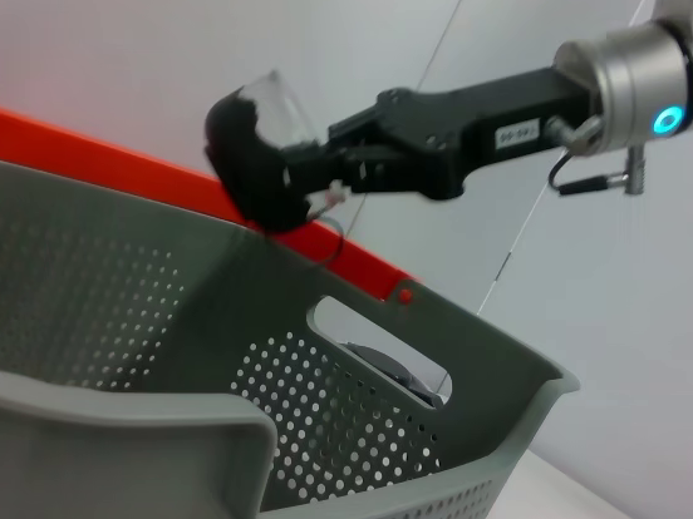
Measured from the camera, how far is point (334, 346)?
49.6 cm

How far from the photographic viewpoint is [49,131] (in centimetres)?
38.7

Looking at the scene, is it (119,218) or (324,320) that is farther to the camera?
(324,320)

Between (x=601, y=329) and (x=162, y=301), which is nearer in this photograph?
(x=162, y=301)

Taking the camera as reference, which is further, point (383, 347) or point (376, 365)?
point (383, 347)

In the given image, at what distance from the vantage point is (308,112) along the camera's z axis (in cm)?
56.8

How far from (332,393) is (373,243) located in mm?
253

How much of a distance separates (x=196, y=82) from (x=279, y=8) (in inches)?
3.00

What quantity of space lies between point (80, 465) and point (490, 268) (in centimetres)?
83.2

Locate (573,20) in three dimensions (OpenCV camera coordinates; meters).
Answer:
(0.236, -0.250, 0.802)

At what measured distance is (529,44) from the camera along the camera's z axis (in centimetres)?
75.9

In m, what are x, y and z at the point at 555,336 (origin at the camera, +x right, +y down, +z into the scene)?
(0.255, 0.094, 0.931)

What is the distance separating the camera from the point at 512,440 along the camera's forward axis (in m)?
0.342

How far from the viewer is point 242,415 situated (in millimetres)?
162

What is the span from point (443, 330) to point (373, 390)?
6.2 centimetres

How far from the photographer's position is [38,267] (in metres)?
0.416

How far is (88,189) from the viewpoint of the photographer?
41.7 cm

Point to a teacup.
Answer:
[255, 152]
